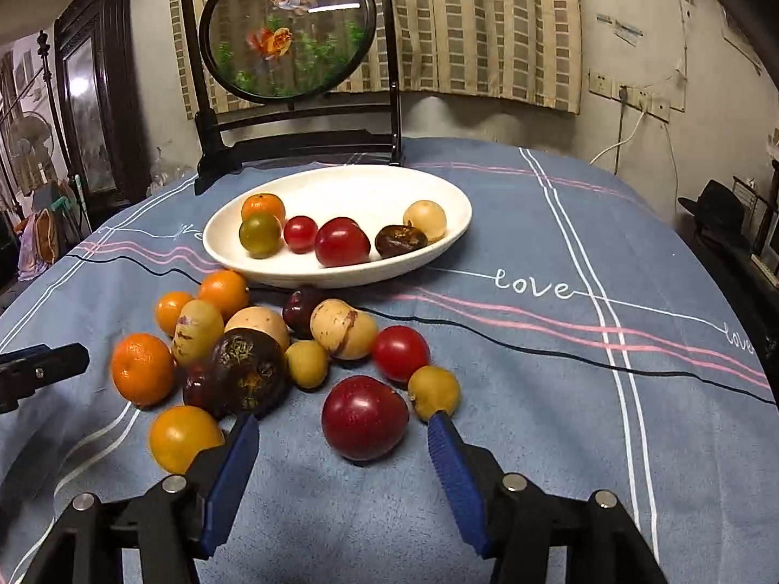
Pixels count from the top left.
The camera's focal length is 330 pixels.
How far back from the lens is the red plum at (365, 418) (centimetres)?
About 13.9 centimetres
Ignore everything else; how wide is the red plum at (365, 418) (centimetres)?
About 3.9 centimetres
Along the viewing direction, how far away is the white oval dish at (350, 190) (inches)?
About 14.8 inches
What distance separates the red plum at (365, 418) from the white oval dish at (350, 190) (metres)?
About 0.314 metres
